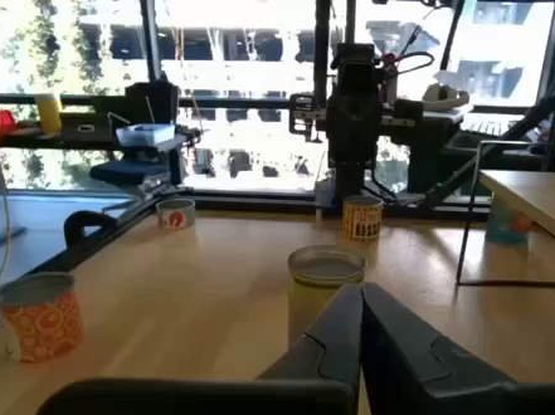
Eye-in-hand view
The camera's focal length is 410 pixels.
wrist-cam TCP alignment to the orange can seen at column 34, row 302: 25.9 centimeters left, 12.4 centimeters down
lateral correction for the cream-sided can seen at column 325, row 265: 0.6 centimeters left
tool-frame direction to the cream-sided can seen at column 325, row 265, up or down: down
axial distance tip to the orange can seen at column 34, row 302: 21.2 centimeters
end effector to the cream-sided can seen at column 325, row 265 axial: 21.2 centimeters
